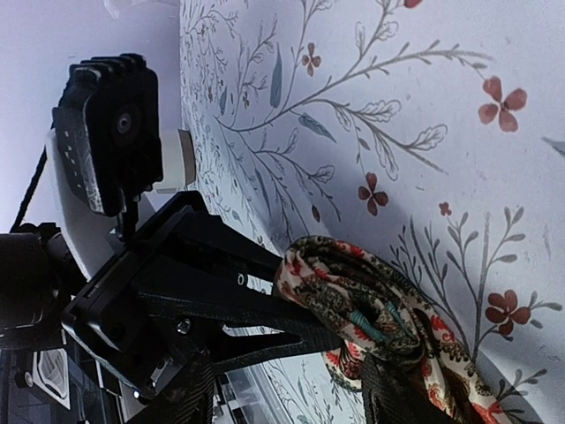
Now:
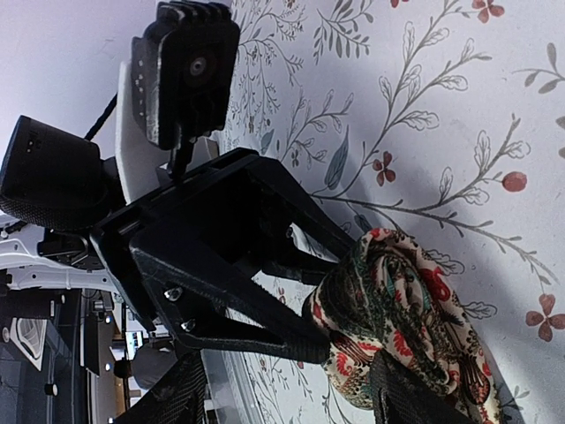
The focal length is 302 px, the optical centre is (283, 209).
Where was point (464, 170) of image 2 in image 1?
[372, 16]
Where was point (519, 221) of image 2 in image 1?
[433, 27]
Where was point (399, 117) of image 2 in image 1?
[312, 9]
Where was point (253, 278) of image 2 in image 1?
hidden
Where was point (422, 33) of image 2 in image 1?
out of view
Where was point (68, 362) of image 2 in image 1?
[96, 396]
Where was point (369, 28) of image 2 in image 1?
out of view
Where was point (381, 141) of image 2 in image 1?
[304, 38]
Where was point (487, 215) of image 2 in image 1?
[404, 41]
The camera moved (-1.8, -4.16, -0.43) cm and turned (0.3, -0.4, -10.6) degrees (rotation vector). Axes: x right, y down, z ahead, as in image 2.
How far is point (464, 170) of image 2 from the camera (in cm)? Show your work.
Match in image 1: (372, 16)
Lens distortion: too large to triangulate
Depth by eye ~ 8.3 cm
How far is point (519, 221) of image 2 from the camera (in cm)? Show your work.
Match in image 1: (433, 27)
Lens distortion: too large to triangulate
Depth by eye ~ 6.5 cm
